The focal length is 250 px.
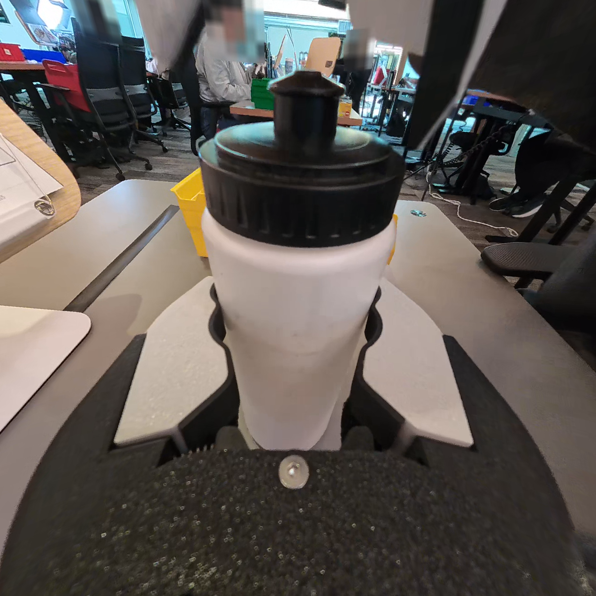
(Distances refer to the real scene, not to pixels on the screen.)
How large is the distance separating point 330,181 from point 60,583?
0.086 meters

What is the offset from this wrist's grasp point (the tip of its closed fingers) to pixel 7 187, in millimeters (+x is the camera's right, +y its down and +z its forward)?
(-214, -72, 42)

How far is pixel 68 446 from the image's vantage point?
5.7 centimetres

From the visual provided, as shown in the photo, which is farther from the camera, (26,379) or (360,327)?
(26,379)

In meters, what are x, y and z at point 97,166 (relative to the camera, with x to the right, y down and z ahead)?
(-2.057, -1.346, 2.559)

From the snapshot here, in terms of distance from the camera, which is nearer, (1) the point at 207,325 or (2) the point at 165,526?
(2) the point at 165,526

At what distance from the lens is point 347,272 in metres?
0.074

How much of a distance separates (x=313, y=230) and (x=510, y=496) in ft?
0.229

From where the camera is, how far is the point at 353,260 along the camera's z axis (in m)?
0.073

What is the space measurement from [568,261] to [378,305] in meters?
0.414

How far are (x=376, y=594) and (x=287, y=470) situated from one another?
0.070 ft

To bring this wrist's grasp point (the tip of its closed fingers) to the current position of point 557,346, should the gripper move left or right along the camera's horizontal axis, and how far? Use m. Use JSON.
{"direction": "right", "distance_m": 0.310}

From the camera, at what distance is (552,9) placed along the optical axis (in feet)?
0.489

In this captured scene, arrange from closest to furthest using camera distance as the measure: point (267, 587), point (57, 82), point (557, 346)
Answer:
point (267, 587)
point (557, 346)
point (57, 82)

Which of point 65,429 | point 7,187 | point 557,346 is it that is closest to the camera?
point 65,429

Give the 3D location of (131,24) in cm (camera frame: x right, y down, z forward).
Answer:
(-270.2, -444.3, 406.4)

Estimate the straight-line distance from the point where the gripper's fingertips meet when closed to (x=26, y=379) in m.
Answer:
0.264

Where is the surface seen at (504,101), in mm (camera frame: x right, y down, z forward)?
(1690, -1601, 2042)

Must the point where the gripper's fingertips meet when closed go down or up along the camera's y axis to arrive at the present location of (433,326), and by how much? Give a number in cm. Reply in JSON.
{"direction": "down", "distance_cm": 2.0}

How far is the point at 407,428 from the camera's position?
6.0cm

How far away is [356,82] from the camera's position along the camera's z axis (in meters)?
2.855

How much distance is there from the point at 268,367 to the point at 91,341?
25.3cm

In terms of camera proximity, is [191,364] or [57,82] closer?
[191,364]

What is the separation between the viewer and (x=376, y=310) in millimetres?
100

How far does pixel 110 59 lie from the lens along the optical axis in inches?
80.77

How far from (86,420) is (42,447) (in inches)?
8.06

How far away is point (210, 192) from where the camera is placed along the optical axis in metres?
0.072
